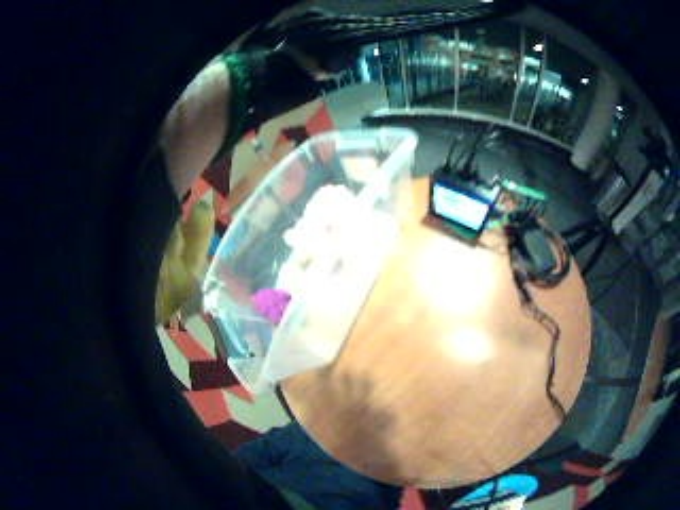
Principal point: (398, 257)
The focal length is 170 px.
Query: From the viewpoint of this shot, is the spot at pixel <447, 326> under 0.1 metres away?
Result: no
Query: From the viewpoint of this shot, is the spot at pixel <287, 334> under 0.4 metres away?
Result: yes
Query: From the viewpoint of this shot, is the spot at pixel <421, 230> under 0.57 metres away?
Result: yes
Query: From the viewpoint of this shot, is the spot at pixel <438, 300> under 0.7 metres away?
Result: yes
Query: From the viewpoint of this shot, is the spot at pixel <551, 234> under 0.5 metres away?
Result: yes
Query: From the viewpoint of this shot, is the spot at pixel <455, 213> under 0.1 metres away?
Result: no
Query: distance between the spot at pixel <287, 334> and the spot at pixel <470, 247> (m)?
Result: about 0.343 metres
